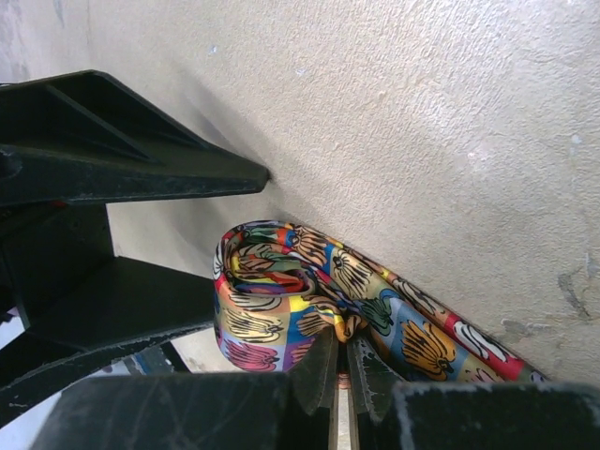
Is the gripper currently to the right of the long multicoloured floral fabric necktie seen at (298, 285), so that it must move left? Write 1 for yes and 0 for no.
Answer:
1
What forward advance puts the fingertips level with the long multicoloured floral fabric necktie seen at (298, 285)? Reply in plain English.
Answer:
Counting only the direction the gripper points, the long multicoloured floral fabric necktie seen at (298, 285) is ahead of the jaw tips by 0.6 centimeters.
